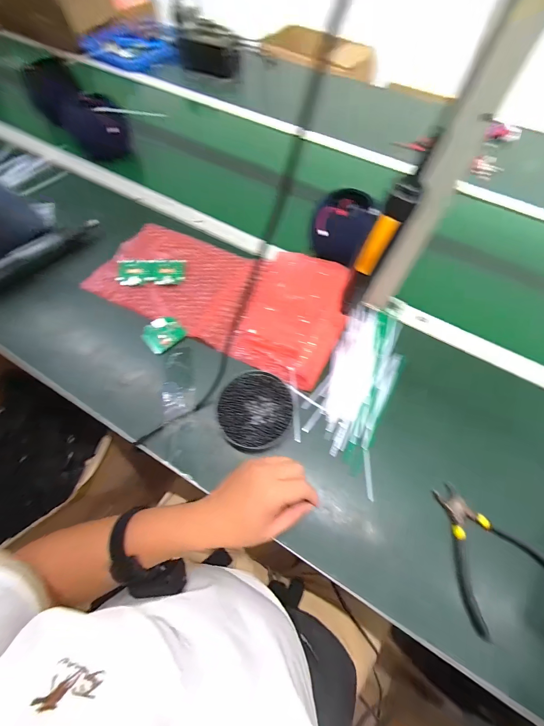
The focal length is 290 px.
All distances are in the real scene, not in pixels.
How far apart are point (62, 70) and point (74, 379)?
0.81 meters

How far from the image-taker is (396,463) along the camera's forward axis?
49.9cm

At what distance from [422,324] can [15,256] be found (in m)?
0.77

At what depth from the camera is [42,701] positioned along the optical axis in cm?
18.2

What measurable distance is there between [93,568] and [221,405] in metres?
0.23

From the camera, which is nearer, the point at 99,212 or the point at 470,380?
the point at 470,380

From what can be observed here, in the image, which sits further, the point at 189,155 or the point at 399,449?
the point at 189,155

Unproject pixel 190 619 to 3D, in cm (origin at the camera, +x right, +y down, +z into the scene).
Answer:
(-8.7, 27.4, 31.1)

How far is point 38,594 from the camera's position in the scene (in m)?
0.28

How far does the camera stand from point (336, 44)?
159.4 centimetres

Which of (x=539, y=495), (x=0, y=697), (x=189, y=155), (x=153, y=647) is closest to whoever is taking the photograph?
(x=0, y=697)

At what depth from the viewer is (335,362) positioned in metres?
0.47

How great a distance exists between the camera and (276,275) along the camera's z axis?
51.4 centimetres

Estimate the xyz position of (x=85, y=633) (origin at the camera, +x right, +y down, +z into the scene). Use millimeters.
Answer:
(-150, 218, 235)

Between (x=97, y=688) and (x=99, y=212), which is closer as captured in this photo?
(x=97, y=688)

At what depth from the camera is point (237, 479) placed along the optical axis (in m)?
0.35

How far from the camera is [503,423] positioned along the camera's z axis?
0.44 metres

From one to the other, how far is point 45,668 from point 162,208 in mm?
636

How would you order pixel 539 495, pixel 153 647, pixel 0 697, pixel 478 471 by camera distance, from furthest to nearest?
pixel 478 471 → pixel 539 495 → pixel 153 647 → pixel 0 697

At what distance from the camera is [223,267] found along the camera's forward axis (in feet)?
1.79

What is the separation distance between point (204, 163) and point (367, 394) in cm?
88.0

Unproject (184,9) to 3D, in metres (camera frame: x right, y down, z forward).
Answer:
(-0.262, -1.055, 0.869)

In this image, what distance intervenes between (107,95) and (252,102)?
0.53 metres
